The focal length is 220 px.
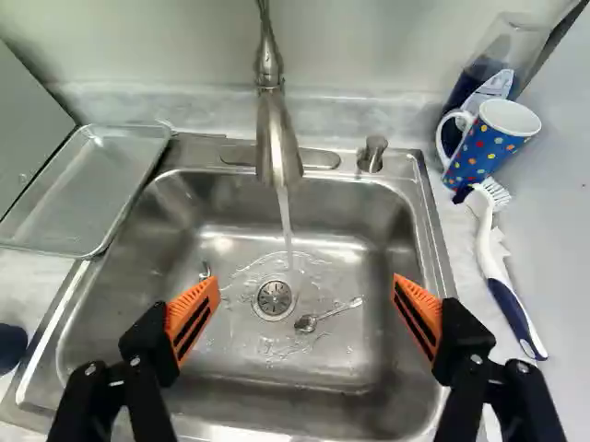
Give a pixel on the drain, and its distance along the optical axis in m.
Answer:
(276, 297), 0.556 m

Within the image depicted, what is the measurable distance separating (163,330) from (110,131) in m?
0.629

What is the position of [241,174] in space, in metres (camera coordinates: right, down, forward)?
(-0.132, -0.121, 0.473)

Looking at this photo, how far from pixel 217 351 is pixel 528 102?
746 mm

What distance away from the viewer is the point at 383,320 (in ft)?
1.616

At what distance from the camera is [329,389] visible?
0.449 m

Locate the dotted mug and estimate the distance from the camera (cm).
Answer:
(486, 144), 33.6 cm

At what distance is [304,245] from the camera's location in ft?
1.958

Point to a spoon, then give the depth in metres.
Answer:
[324, 317], 0.526 metres

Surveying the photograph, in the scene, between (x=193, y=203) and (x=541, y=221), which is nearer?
(x=541, y=221)

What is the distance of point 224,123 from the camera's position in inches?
20.06

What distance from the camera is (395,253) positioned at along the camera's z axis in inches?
18.63

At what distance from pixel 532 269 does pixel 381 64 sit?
0.413 m

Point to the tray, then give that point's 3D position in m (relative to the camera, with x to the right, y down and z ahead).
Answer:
(84, 193), at (-0.452, -0.077, 0.445)

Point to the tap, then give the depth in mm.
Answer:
(276, 137), 222 mm

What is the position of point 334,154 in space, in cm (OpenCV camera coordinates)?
(6.7, -16.8, 48.1)

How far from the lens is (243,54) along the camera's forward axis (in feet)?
1.340

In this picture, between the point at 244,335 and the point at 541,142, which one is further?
the point at 244,335

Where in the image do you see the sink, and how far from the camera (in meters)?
(420, 276), 0.362 meters

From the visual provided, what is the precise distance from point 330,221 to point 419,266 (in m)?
0.243

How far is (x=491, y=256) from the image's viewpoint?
1.162 ft

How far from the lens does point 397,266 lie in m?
0.458

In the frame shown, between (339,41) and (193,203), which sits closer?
(339,41)
